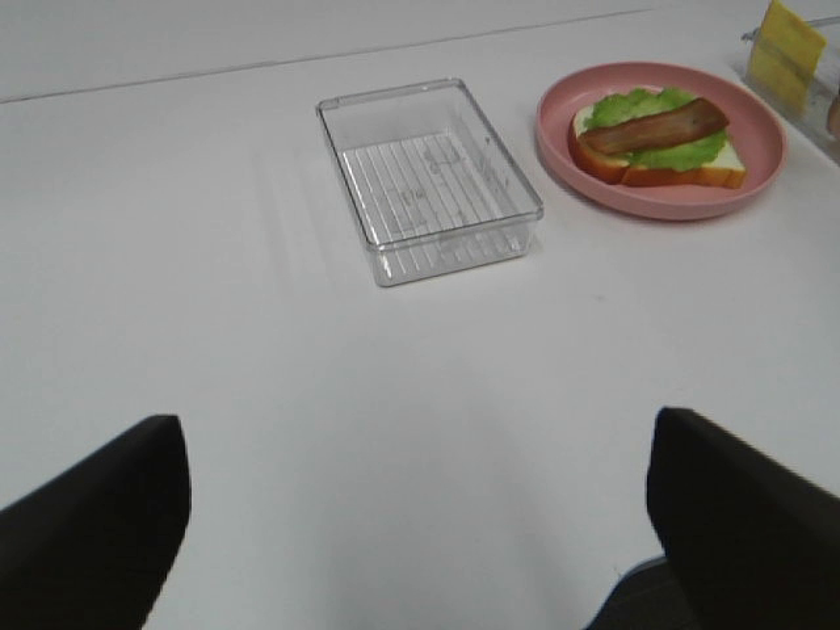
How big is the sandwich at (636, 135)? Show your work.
Physical size ≈ 13.3 cm
Opposite edges: (568, 134), (728, 138)
Size in pixels = √((728 − 568)² + (138 − 134)²) = 160 px
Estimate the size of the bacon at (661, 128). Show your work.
Physical size ≈ 11.8 cm
Opposite edges: (594, 149), (721, 111)
Size in pixels = √((721 − 594)² + (149 − 111)²) = 133 px
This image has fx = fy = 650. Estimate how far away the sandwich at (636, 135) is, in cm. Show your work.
Depth = focal length × physical size ÷ size in pixels = 650 × 13.3 ÷ 160 = 54.0 cm
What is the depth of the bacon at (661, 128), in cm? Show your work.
Depth = focal length × physical size ÷ size in pixels = 650 × 11.8 ÷ 133 = 57.7 cm
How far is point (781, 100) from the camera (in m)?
0.627
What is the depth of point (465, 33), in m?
0.733
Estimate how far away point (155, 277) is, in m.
0.484
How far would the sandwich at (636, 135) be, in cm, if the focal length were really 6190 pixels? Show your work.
Depth = focal length × physical size ÷ size in pixels = 6190 × 13.3 ÷ 160 = 514.5 cm
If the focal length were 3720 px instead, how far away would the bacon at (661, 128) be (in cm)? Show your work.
Depth = focal length × physical size ÷ size in pixels = 3720 × 11.8 ÷ 133 = 330.0 cm
